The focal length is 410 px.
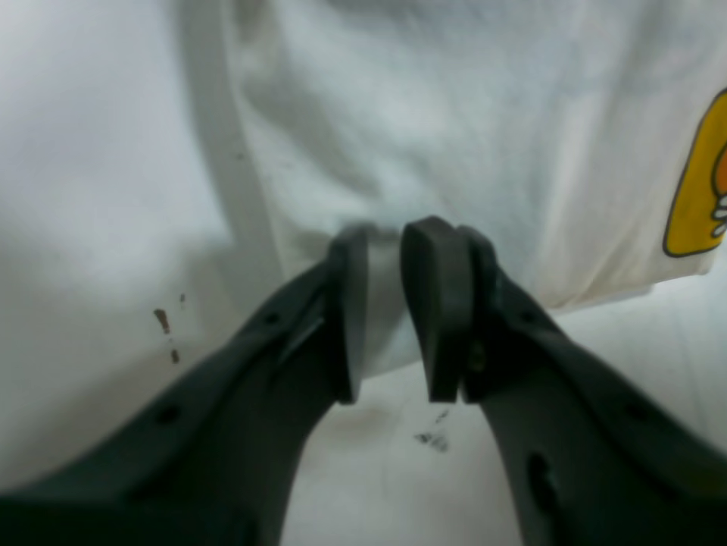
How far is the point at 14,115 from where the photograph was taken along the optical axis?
0.19m

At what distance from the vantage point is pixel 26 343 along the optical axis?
0.17 meters

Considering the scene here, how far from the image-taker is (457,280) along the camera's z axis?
90 mm

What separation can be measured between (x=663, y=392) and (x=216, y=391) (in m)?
0.21

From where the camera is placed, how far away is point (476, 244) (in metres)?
0.10

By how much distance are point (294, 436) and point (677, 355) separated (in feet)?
0.65

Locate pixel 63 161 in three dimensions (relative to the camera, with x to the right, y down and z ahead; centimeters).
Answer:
(-12.4, -4.6, 18.5)

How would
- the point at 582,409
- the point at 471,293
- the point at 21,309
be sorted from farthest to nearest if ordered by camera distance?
1. the point at 21,309
2. the point at 471,293
3. the point at 582,409

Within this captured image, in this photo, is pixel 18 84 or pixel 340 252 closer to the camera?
pixel 340 252

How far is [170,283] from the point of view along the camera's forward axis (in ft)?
0.58

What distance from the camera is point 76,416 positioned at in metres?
0.17

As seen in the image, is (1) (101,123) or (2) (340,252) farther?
(1) (101,123)

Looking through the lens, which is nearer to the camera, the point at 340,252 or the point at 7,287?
the point at 340,252

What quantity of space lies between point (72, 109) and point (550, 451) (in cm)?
22.1

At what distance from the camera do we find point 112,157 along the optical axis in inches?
7.32

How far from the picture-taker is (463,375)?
94mm

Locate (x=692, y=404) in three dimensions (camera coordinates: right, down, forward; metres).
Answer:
(0.163, 0.065, 0.185)

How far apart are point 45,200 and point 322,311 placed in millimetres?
156

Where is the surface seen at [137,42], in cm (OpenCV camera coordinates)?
(-9.9, -10.2, 19.4)

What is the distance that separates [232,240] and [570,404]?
15.2 cm

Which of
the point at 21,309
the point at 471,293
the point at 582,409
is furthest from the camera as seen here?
the point at 21,309

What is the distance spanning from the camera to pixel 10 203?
7.18 inches
